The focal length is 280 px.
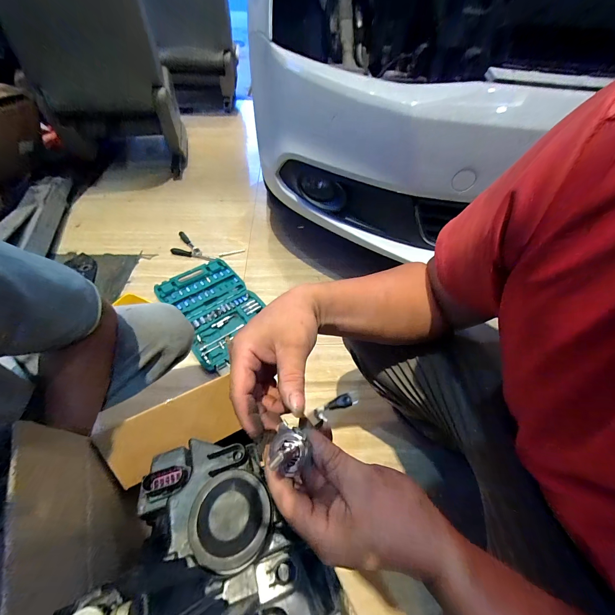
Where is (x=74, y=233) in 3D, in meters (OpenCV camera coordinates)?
(-0.950, -0.304, 1.142)

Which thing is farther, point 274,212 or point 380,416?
point 274,212

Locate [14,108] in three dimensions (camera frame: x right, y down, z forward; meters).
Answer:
(-1.310, -0.887, 1.250)

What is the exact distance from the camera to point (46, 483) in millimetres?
297

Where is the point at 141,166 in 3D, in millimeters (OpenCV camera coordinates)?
(-929, -788, 1562)

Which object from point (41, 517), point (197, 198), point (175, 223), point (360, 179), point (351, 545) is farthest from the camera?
point (197, 198)

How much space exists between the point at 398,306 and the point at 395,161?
41.4cm

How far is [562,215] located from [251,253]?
3.285 ft

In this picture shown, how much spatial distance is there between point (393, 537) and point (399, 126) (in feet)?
2.10

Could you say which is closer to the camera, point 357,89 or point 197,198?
point 357,89

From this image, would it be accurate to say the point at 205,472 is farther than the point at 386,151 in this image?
No

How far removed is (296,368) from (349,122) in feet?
1.84

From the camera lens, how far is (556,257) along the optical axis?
0.585ft

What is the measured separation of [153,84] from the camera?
1.24 meters

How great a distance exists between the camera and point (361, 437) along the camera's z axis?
0.66 meters

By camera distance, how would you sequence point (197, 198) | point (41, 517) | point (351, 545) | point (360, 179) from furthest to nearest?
point (197, 198)
point (360, 179)
point (41, 517)
point (351, 545)

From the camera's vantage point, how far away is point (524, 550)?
29.8 centimetres

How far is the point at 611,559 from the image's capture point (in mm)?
202

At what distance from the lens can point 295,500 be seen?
20.1 centimetres

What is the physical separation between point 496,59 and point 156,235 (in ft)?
3.93

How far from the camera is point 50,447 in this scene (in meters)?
0.32

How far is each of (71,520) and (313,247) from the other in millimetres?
968

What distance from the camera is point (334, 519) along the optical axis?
7.60 inches
